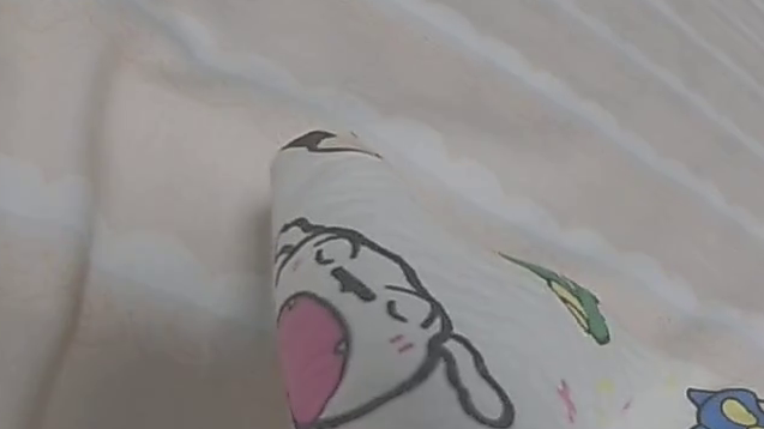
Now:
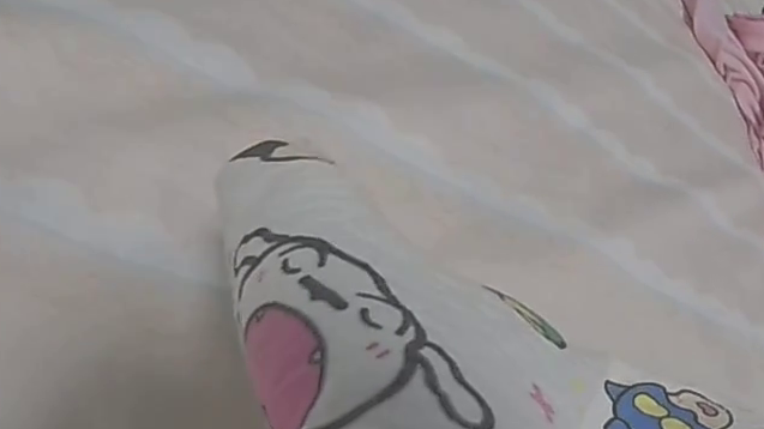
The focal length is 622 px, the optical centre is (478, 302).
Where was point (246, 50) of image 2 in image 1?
[690, 277]
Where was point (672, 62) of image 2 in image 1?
out of view
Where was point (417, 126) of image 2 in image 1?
out of view
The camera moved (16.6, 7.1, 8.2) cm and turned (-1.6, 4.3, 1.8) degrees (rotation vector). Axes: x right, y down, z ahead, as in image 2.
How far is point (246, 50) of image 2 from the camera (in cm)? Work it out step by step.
Same point in image 1: (690, 277)
Lens distortion: too large to triangulate
Depth ≈ 21.6 cm
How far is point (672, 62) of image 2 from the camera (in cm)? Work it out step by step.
Same point in image 1: out of view, so can't triangulate
Depth ≈ 44.5 cm
